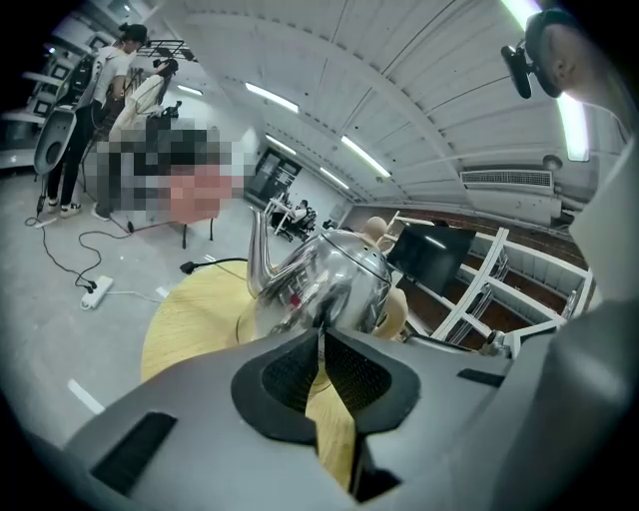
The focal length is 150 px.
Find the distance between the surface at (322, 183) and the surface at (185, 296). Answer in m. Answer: 5.47
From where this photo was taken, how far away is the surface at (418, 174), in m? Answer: 2.59
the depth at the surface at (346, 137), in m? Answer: 2.38
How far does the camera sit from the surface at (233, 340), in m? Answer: 0.18
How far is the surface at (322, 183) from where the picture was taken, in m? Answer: 5.01
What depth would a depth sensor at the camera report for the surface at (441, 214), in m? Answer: 2.55
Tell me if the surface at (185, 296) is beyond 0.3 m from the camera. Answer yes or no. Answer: no
